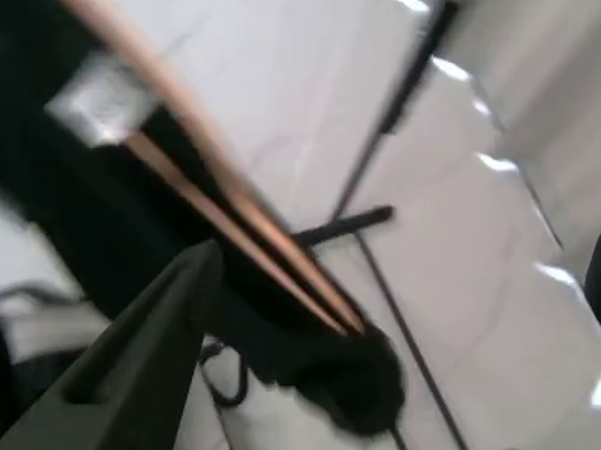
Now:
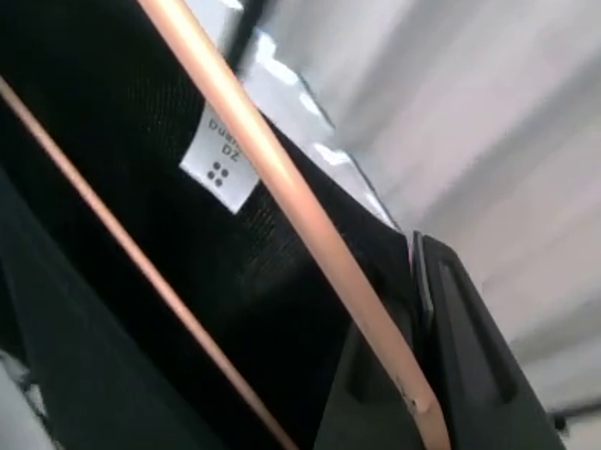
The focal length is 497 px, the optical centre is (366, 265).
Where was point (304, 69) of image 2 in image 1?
[479, 71]
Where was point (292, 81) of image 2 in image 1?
[464, 84]
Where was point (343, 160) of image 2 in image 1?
[509, 168]
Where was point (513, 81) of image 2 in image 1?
out of view
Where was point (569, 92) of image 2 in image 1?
out of view
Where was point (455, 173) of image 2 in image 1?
out of view
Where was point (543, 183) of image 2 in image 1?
out of view
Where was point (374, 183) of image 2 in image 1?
[540, 194]
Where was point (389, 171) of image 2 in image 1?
[558, 183]
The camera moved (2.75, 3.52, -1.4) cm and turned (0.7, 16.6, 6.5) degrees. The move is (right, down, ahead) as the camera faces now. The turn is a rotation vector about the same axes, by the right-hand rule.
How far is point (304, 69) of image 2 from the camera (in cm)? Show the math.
In image 1: (479, 71)
Lens distortion: small
With the camera's turn undone = (479, 71) rotated by (-0.7, -16.6, -6.5) degrees = (311, 78)
Disparity in y = 78 - 69 = 9 px, too small to triangulate
Depth by eye ≈ 169.5 cm
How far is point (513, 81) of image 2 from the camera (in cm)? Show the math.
In image 1: out of view, so can't triangulate
Depth by eye ≈ 120.0 cm
